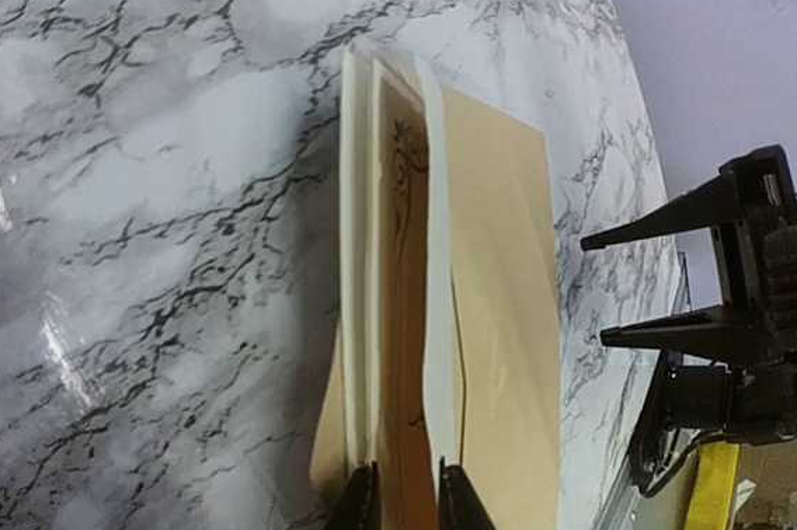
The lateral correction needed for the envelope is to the right.
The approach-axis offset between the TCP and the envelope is 54 mm.
